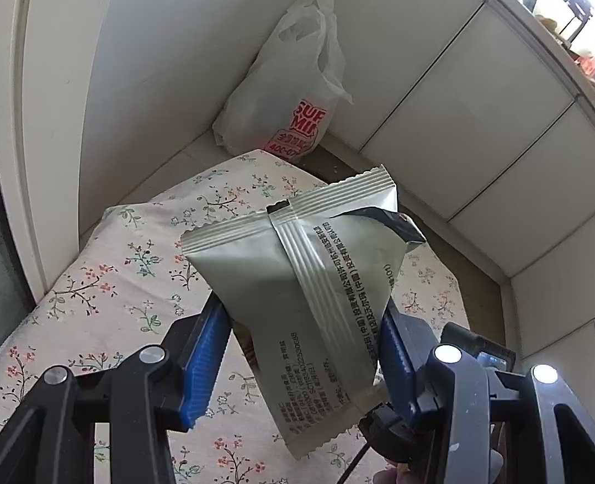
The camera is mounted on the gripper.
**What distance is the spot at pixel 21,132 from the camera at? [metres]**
0.130 metres

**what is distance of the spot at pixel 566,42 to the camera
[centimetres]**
84.6 centimetres

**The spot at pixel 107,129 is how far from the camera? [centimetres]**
42.4 centimetres

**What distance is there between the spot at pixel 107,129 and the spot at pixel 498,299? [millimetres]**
1384 millimetres

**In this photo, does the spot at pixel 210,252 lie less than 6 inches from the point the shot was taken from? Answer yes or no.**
yes

